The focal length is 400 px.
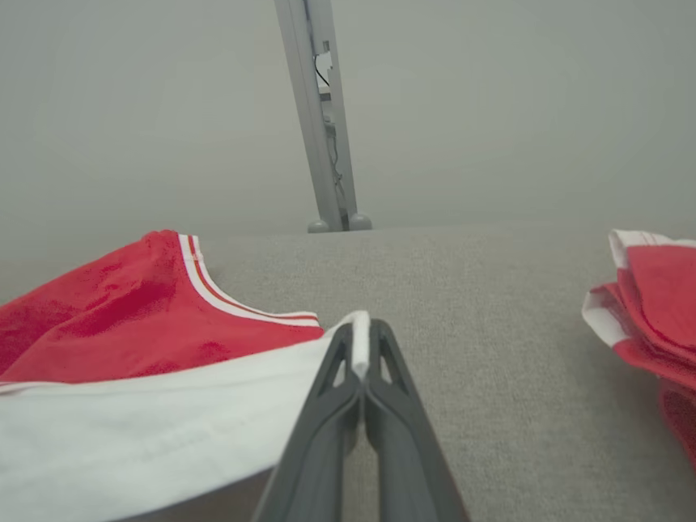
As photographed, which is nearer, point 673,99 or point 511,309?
point 511,309

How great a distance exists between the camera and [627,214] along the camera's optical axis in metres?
0.65

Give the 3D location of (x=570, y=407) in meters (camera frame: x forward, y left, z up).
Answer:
(0.189, -0.110, -0.072)

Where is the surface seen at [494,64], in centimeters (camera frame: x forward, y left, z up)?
(56.4, -19.9, 26.8)

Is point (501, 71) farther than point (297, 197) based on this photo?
No

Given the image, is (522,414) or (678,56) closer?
(522,414)

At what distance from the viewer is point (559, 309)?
25.4 centimetres

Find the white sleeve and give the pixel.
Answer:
(122, 436)

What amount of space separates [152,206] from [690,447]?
778 millimetres

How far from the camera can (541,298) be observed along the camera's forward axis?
26.5 centimetres

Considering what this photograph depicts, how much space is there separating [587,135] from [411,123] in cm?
25.9

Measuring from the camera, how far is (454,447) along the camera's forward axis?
0.584 feet

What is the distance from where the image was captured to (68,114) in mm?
657

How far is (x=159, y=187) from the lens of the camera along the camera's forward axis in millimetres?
708

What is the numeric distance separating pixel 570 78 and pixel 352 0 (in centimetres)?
31.2

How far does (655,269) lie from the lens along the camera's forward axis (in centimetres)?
18.0

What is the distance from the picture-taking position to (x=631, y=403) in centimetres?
18.5

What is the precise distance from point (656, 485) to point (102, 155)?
80.5cm
